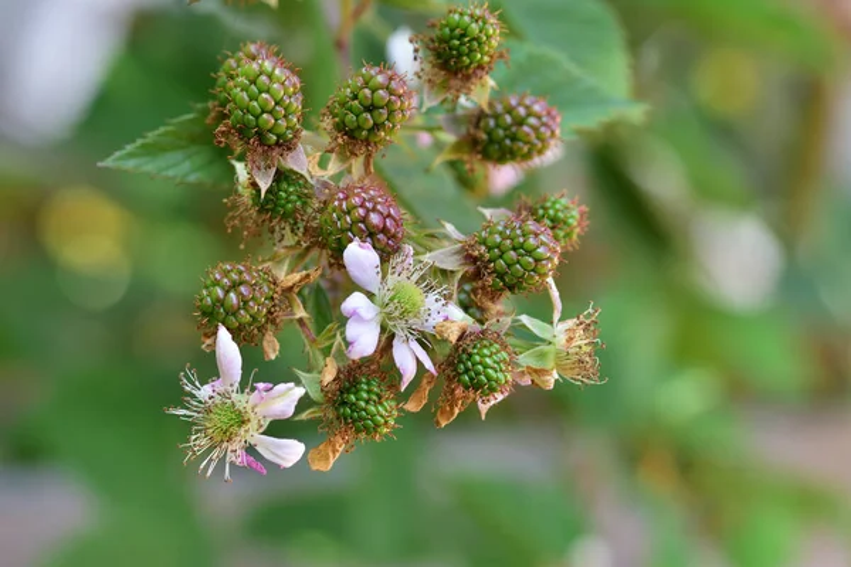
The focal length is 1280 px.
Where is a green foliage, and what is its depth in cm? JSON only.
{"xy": [178, 153], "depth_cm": 22.9}
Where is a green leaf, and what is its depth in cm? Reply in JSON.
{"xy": [563, 88], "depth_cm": 26.0}
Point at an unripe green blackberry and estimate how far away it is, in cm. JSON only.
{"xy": [261, 97], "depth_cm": 20.7}
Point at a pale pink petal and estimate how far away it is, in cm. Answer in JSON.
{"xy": [227, 359], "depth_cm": 20.1}
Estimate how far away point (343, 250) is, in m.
0.208
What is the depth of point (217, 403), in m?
0.212
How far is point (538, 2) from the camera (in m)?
0.283
